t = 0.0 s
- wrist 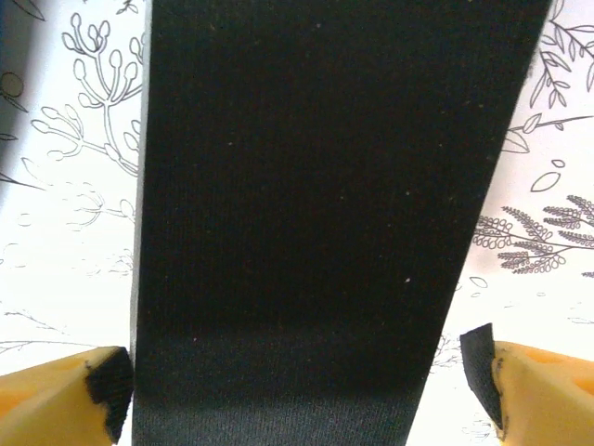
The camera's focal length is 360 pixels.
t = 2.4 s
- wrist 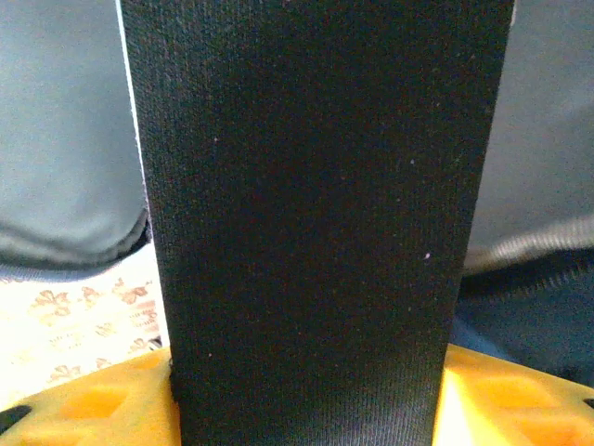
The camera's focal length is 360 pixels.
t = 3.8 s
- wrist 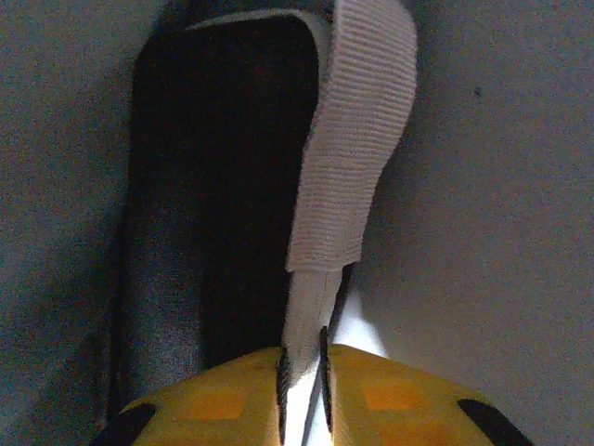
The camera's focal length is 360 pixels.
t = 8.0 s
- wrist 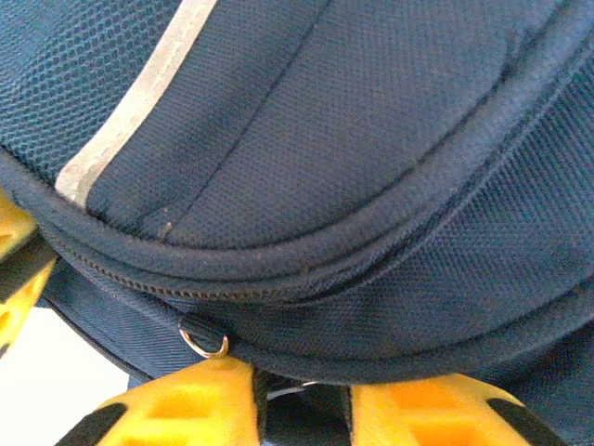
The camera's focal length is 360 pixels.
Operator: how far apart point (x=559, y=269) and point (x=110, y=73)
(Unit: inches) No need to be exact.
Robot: They're about 3 inches apart.
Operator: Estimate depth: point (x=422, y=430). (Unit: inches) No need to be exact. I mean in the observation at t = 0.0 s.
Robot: Approximately 5 inches.
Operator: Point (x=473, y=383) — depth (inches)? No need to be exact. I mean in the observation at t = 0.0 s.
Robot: Approximately 4 inches.
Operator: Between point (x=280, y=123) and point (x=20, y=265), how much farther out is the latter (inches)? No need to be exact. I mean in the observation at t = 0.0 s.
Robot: by 2 inches
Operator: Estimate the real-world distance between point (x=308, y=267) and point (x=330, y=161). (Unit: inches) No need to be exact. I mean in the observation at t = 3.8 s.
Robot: I get 1 inch.
